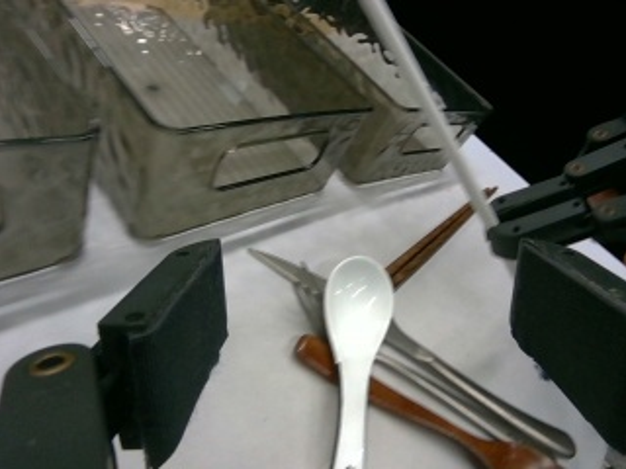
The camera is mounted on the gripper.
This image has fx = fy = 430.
which is deeper point (378, 49) or point (251, 90)
=> Point (378, 49).
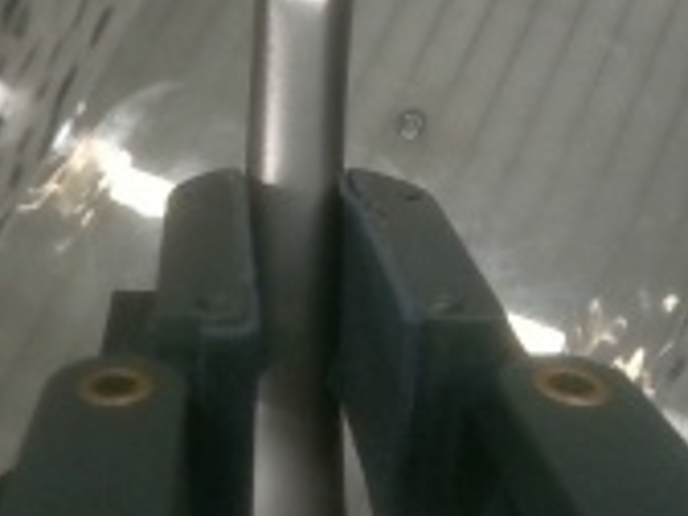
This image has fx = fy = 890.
which is deeper point (440, 247) or point (673, 145)
=> Point (673, 145).
